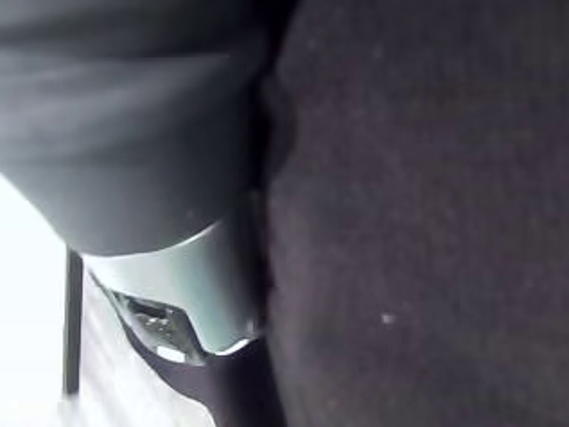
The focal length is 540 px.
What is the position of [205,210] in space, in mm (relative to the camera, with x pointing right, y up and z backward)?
(-9, 0, -66)

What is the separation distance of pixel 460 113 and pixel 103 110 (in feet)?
0.110

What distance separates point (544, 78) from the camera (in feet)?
0.148

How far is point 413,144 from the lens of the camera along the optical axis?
0.053 m

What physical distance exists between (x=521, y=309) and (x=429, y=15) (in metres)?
0.030

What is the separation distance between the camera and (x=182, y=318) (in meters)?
0.081

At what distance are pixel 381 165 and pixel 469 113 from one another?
11 millimetres

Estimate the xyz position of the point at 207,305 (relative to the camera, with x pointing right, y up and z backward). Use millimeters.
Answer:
(-10, -13, -78)

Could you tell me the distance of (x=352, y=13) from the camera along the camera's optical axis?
0.175 ft

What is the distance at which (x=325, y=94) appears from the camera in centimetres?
5.8

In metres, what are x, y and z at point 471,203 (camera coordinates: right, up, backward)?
(0.018, 0.001, -0.051)

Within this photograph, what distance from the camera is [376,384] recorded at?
0.069m

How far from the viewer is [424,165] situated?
0.174 ft

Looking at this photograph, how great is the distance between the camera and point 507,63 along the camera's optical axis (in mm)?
47

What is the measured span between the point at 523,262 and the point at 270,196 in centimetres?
3.2

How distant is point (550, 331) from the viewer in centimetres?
5.1
